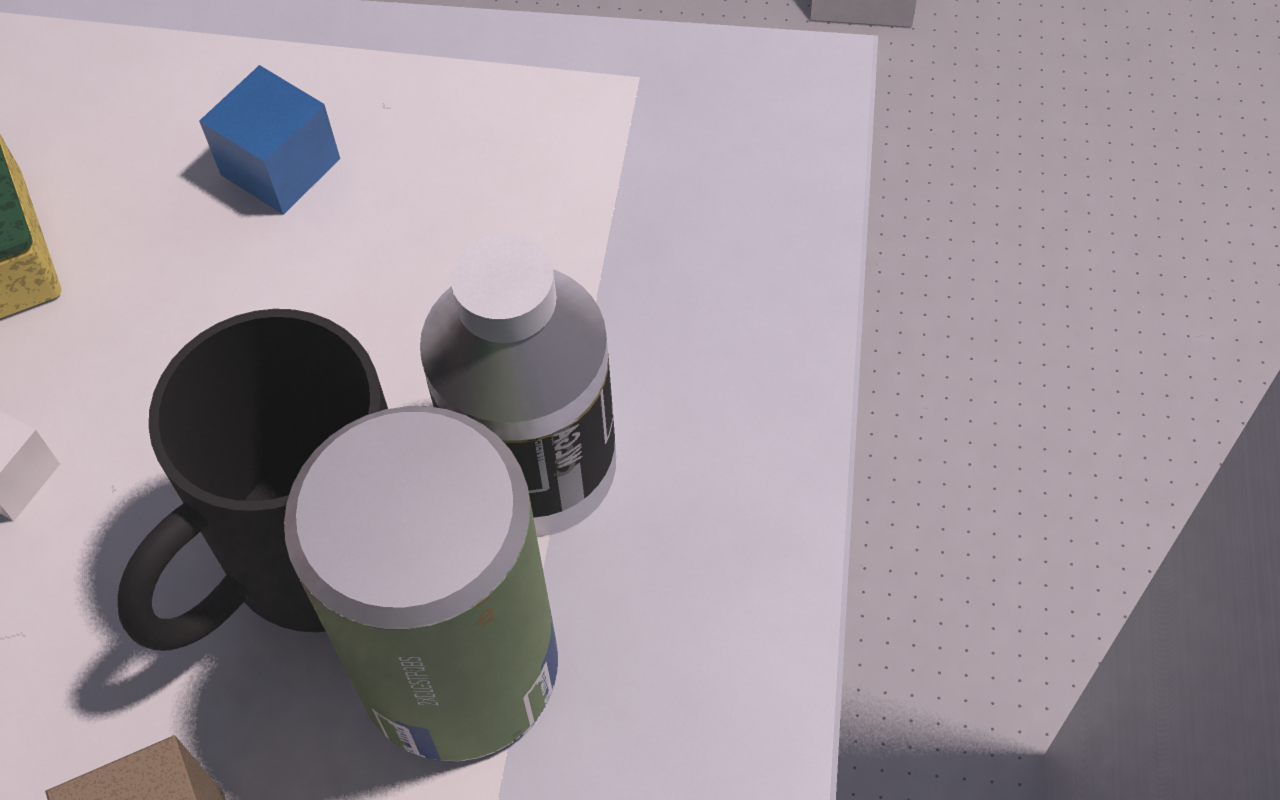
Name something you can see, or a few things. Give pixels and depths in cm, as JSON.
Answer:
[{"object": "bottle", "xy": [527, 372], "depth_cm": 49.3}, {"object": "mug", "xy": [243, 448], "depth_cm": 55.7}]

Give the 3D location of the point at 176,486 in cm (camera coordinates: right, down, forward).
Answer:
(-13.5, 2.5, 48.2)

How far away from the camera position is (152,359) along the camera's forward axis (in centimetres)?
61.0

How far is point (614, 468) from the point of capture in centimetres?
57.9

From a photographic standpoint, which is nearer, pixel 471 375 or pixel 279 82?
pixel 471 375

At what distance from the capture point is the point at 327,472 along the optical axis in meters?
0.45

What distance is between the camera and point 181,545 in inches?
19.16

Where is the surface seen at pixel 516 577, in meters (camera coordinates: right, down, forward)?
(-0.033, 0.048, 0.445)

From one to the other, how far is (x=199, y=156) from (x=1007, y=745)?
1.04m

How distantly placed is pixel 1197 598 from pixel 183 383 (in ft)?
2.31

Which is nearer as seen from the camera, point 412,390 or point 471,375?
point 471,375

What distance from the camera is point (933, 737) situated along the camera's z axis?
1.47 meters

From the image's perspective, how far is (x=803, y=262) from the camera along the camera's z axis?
2.048ft

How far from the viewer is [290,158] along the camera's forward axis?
625 mm

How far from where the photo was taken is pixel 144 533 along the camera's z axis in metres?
0.57

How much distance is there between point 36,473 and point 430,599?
0.22 metres

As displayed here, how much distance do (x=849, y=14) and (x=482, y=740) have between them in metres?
1.49

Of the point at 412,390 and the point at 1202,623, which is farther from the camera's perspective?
the point at 1202,623
